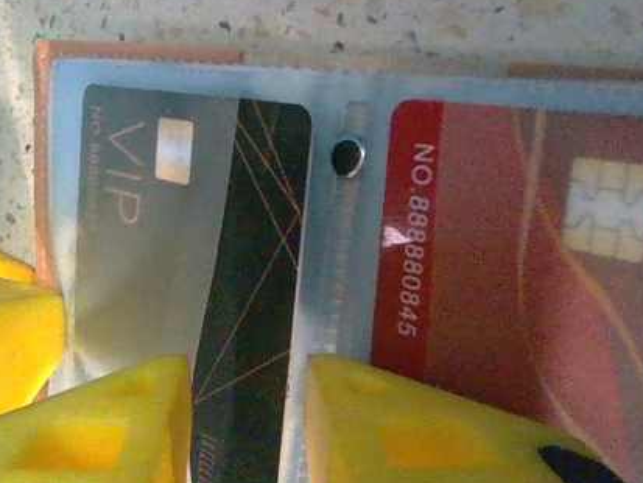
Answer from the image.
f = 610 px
**Splitting the image with a vertical line between the red credit card at (556, 278) and the black VIP card at (242, 363), is the black VIP card at (242, 363) in the right or left part?**
left

**Ranking the objects by how close they appear to the image's bottom edge, closest first, does the red credit card at (556, 278) rank above the black VIP card at (242, 363)?**
no

**If this photo were flipped horizontally, which side of the black VIP card at (242, 363) would the red credit card at (556, 278) appear on, left or right?**
left

